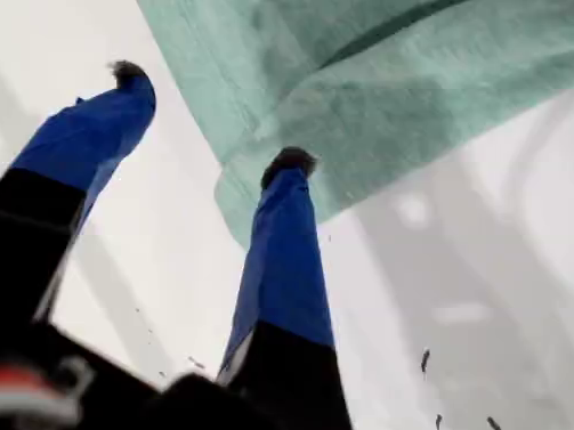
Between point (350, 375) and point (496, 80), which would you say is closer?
point (496, 80)

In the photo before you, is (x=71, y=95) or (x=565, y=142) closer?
(x=565, y=142)

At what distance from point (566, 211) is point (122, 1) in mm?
203

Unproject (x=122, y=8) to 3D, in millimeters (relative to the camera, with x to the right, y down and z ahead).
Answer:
(-75, -95, 252)

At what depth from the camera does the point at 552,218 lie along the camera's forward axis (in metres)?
0.205

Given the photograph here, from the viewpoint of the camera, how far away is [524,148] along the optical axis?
200mm

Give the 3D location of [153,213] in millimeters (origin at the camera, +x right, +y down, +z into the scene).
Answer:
(-71, -1, 297)

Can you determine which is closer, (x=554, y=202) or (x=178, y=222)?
(x=554, y=202)

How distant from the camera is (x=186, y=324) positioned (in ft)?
1.044

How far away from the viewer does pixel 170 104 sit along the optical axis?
0.860 ft

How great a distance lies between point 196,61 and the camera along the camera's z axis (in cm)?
24.4

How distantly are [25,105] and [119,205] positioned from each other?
0.078 metres

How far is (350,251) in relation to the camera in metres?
0.249

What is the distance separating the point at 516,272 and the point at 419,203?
44 millimetres

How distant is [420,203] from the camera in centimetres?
22.5

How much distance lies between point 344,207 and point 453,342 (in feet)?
0.243

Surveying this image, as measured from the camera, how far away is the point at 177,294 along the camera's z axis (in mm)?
312

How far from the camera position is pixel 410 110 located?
21.0 cm

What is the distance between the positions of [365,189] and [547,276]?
0.074m

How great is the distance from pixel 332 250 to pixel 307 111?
6.5 cm

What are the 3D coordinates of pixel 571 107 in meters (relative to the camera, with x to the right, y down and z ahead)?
(0.093, -0.035, 0.188)
